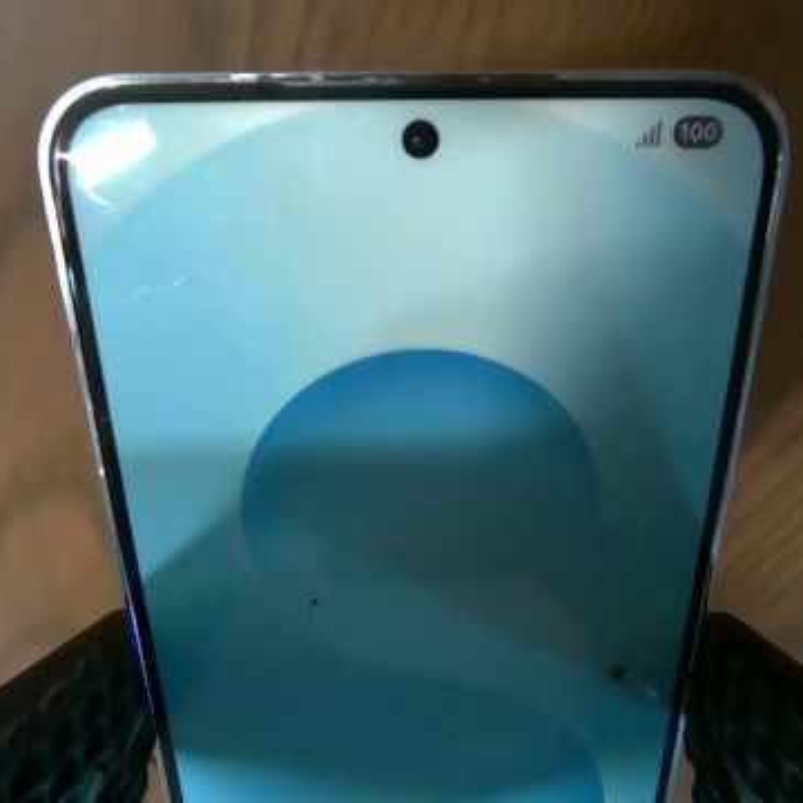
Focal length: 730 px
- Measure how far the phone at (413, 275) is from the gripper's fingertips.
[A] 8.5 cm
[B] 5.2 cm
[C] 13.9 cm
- B
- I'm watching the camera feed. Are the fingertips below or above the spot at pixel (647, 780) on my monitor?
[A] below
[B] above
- B
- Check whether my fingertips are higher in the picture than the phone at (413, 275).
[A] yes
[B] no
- B
